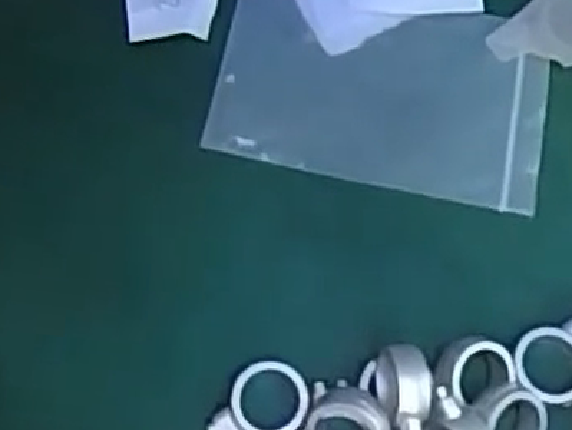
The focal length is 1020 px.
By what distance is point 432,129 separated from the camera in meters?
0.381

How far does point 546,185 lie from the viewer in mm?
377

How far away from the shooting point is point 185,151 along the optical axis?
1.229 ft

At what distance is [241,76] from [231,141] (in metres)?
0.029

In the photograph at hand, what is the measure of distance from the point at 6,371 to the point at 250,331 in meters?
0.082

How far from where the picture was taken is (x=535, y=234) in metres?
0.371

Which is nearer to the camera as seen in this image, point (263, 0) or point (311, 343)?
point (311, 343)

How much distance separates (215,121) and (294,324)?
0.083 meters

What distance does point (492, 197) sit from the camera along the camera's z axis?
0.374 metres

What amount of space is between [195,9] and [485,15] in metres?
0.114

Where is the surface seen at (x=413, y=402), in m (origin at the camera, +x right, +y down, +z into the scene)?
(0.040, 0.059, 0.325)

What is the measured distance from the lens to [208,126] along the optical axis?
0.377 metres

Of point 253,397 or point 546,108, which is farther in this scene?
point 546,108

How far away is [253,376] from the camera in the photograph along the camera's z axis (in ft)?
1.129

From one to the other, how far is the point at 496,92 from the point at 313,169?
3.07 inches

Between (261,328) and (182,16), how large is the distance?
127 millimetres

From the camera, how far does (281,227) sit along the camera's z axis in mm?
368

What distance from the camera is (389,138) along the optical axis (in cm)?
38.1

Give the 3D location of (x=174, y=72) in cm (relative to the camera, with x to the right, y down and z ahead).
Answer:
(-4.3, -5.5, 38.6)

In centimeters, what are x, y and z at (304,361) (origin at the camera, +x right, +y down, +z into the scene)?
(0.6, 4.9, 34.9)

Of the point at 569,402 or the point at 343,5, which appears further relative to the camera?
the point at 343,5
